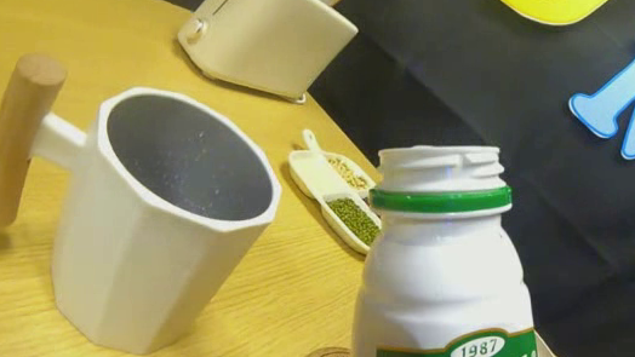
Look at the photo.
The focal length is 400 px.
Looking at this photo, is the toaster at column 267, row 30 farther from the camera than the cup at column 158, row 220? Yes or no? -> yes
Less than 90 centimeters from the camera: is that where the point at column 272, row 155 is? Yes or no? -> yes
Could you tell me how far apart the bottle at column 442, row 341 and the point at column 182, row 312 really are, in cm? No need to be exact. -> roughly 9 centimeters
